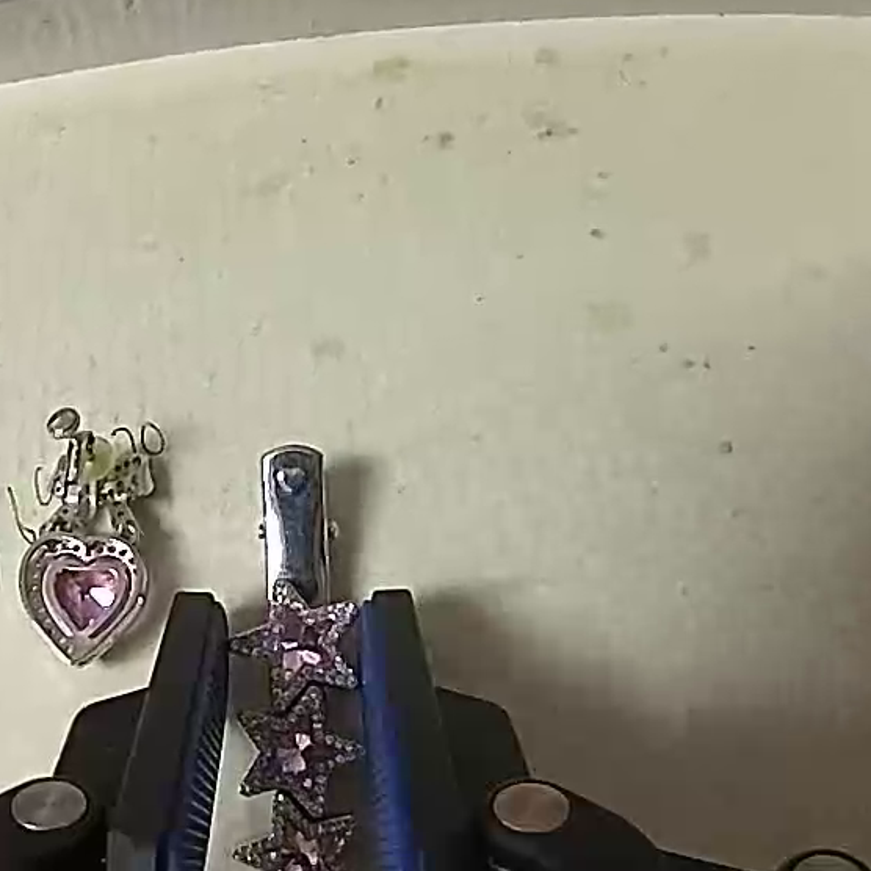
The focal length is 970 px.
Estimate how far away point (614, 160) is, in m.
0.164
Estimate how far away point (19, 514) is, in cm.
14.2
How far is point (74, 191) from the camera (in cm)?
16.8
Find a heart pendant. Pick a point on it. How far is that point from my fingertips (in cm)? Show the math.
Where the fingertips would meet: pixel (295, 626), depth ≈ 13.1 cm
Heart pendant: pixel (80, 586), depth ≈ 13.1 cm
Ahead = object depth - fingertip depth = 13.1 - 13.1 = 0.0 cm
Right of the fingertips ≈ -3.0 cm
Down from the fingertips ≈ -0.5 cm
Straight-line distance = sqrt(ahead^2 + right^2 + down^2) = sqrt(0.0^2 + (-3.0)^2 + (-0.5)^2) = 3.0 cm
